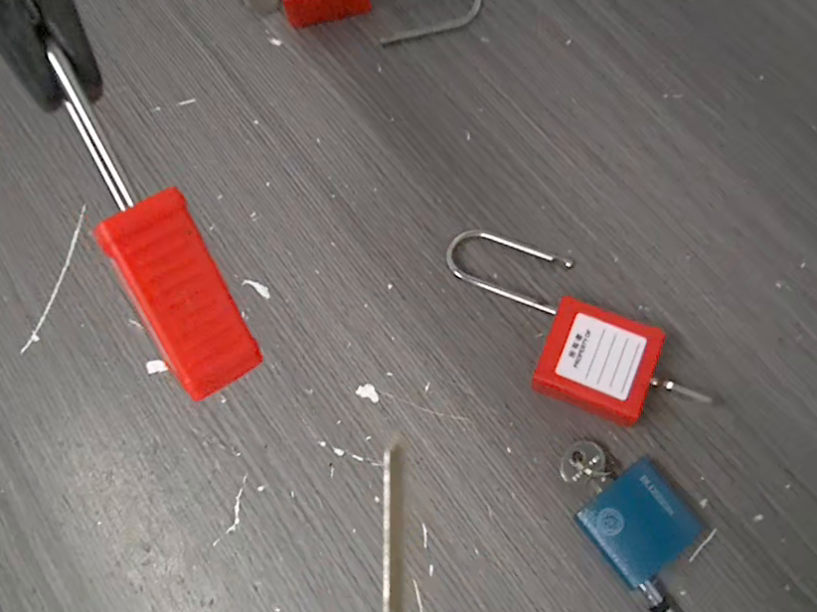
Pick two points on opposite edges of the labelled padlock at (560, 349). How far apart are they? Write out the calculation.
True size ≈ 4.2 cm
Opposite edges: (532, 386), (595, 305)
Size in pixels = √((595 - 532)² + (386 - 305)²) = 103 px
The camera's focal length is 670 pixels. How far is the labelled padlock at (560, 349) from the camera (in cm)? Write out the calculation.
Depth = focal length · true size / size in pixels = 670 · 4.2 / 103 = 27.3 cm
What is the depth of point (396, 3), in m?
0.365
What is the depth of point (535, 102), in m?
0.338
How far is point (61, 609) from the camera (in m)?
0.302
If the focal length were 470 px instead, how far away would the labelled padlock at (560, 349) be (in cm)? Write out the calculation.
Depth = focal length · true size / size in pixels = 470 · 4.2 / 103 = 19.2 cm
